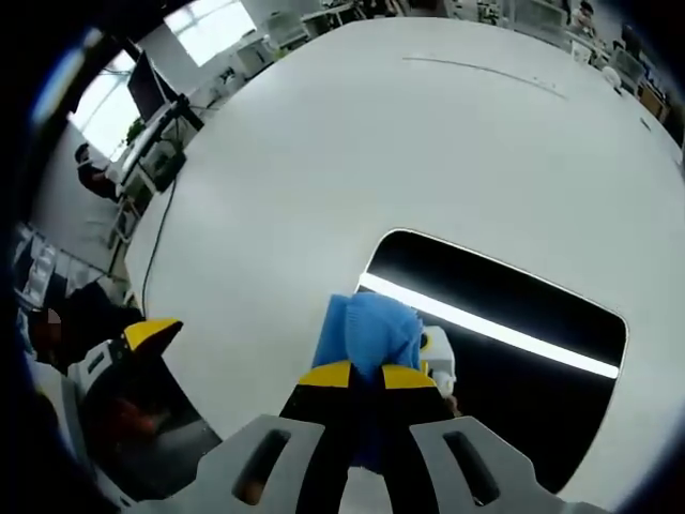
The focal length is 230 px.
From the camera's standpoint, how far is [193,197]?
10.58 inches

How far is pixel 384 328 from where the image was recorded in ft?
0.352

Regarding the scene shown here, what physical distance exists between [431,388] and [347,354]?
46mm

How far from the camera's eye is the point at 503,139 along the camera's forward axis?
0.166 meters

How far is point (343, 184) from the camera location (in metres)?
0.191

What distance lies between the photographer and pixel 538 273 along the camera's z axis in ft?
0.402

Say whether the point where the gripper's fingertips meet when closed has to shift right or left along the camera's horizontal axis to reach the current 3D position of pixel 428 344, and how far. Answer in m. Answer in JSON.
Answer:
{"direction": "right", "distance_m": 0.029}

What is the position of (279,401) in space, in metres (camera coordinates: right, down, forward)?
(-0.058, 0.105, 0.139)

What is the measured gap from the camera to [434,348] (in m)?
0.117

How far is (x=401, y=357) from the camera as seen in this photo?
0.104 metres

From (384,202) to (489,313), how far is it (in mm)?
112

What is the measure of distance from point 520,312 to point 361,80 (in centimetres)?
35.6

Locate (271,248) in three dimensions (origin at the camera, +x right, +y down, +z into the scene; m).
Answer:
(-0.075, -0.011, 0.187)

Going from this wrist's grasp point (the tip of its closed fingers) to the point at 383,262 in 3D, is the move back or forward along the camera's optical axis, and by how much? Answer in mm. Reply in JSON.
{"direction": "forward", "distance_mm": 24}

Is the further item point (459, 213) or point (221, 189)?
point (221, 189)

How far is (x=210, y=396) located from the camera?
0.153 meters

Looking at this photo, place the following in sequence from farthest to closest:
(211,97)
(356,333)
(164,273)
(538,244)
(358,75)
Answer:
(211,97)
(358,75)
(164,273)
(538,244)
(356,333)

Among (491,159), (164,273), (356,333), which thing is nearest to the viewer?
(356,333)

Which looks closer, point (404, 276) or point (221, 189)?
point (404, 276)

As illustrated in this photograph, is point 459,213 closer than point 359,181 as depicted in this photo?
Yes

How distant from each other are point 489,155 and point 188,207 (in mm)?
388

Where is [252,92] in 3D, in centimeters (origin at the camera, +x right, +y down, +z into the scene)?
(-25.2, -40.4, 38.3)

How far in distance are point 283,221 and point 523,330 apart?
20.9 centimetres

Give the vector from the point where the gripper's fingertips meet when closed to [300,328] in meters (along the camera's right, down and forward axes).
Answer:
(-0.053, -0.007, 0.028)

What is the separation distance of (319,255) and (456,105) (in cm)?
22.9

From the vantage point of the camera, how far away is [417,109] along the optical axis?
20.6 cm

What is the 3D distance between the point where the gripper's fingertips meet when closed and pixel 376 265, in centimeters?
5.8
